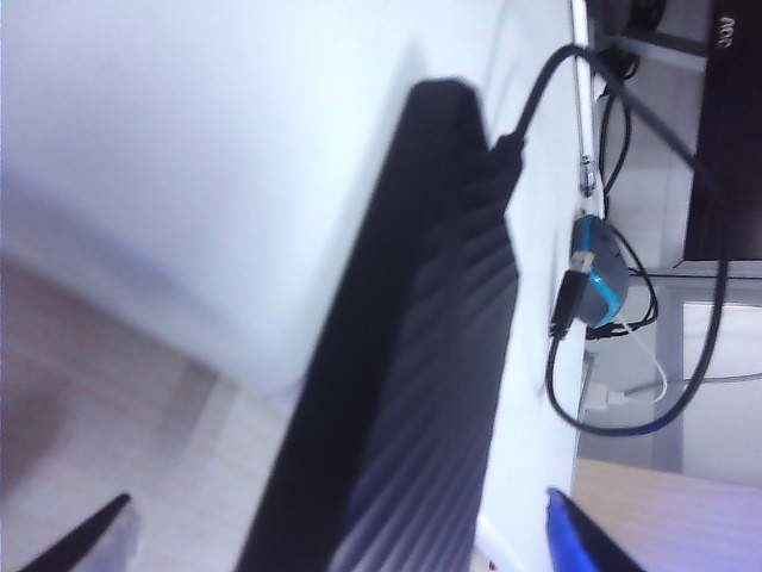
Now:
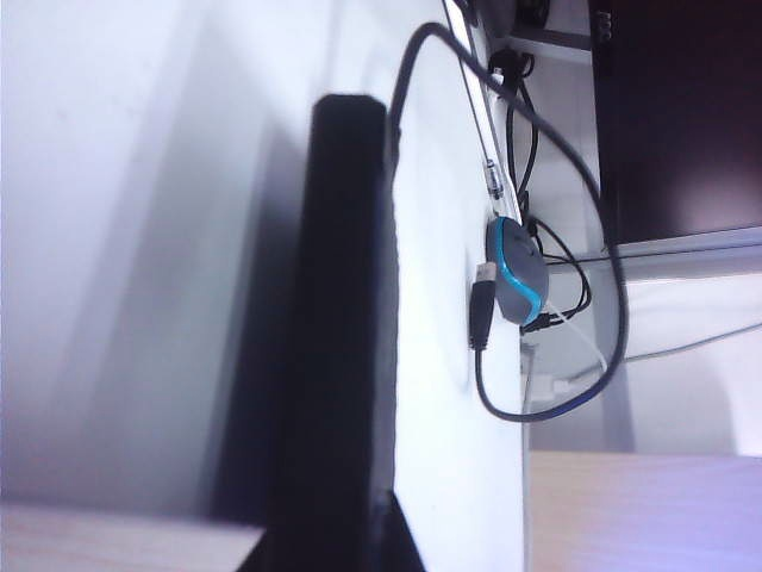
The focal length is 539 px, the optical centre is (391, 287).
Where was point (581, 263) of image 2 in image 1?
[651, 278]
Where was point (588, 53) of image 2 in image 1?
[699, 59]
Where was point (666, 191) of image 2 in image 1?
[757, 212]
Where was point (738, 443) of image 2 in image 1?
out of view
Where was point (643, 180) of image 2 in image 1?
[735, 198]
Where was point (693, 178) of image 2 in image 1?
out of view
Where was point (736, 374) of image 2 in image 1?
out of view
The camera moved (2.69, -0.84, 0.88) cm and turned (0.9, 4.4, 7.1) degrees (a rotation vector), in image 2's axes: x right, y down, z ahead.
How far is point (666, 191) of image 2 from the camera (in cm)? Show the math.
Same point in image 1: (757, 212)
Lens distortion: small
Without the rotation = (757, 212) rotated by (-0.9, -4.4, -7.1) degrees = (688, 184)
Disparity in x = 688 − 666 = 22 px
Pixels from centre = 688 − 391 = 297 px
Depth = (focal length × move right − pixels from centre × move ahead) / disparity = (539 × 2.69 − 297 × 0.88) / 22 = (1449.91 − 261.36) / 22 = 1188.55 / 22 = 54.0 cm
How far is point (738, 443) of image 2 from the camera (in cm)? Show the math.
Same point in image 1: out of view, so can't triangulate
Depth ≈ 69.3 cm
